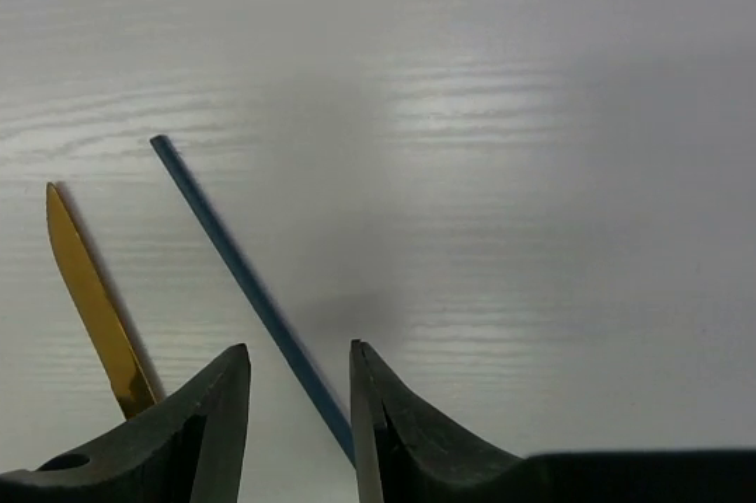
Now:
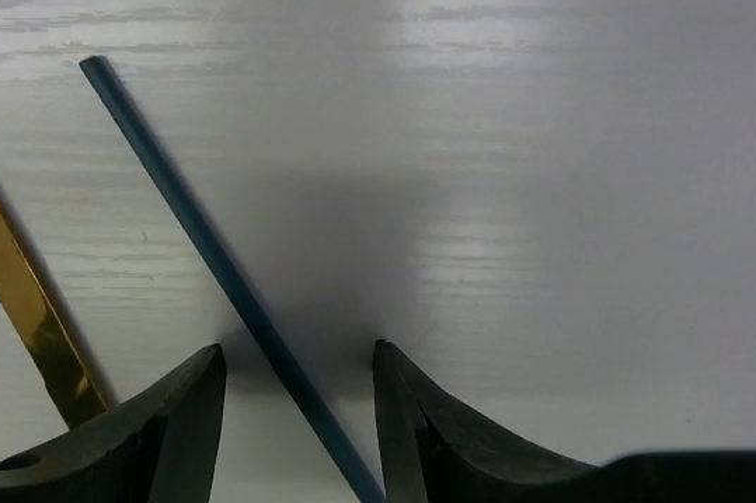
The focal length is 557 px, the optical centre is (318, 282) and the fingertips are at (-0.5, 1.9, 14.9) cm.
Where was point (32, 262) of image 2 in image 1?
[106, 286]
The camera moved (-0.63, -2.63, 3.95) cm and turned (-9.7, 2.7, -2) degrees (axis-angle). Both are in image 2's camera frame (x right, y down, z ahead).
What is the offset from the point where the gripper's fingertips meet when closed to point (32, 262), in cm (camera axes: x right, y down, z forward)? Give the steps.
Match in image 1: (106, 286)
Lens distortion: small
With the camera's turn undone = (106, 286) rotated by (9.7, -2.7, 2) degrees = (74, 182)
Disparity in y = 182 - 262 = -80 px
Pixels from centre = 182 - 282 = -100 px
Depth = (focal length * move down - pixels from centre * move ahead) / disparity = (557 * (-2.63) - (-100) * 3.95) / (-80) = (-1464.91 - (-395)) / (-80) = -1069.91 / (-80) = 13.4 cm
Right of the camera = (x - centre x) * depth / focal length = (32 - 318) * 13.4 / 557 = -6.9 cm
Down from the camera = (y - centre y) * depth / focal length = (262 - 282) * 13.4 / 557 = -0.5 cm
Offset = (right, down, depth) - fingertips = (-6.9, -0.5, 13.4) - (-0.5, 1.9, 14.9) = (-6.4, -2.4, -1.5) cm
Between the fingers? no
